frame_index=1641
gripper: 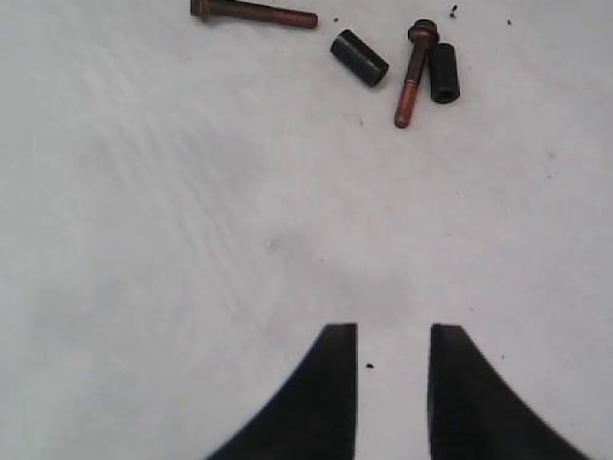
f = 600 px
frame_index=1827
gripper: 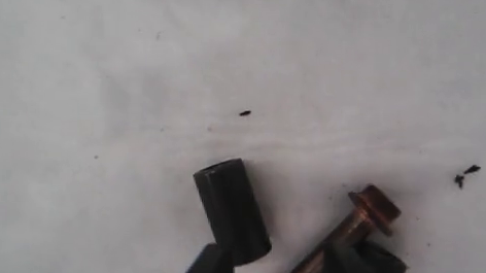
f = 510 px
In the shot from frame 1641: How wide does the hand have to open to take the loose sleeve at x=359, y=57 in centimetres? 1.8
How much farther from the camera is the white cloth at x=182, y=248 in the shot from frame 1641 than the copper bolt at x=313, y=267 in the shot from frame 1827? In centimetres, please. 13.9
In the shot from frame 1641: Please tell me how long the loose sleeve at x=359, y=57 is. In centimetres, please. 3.7
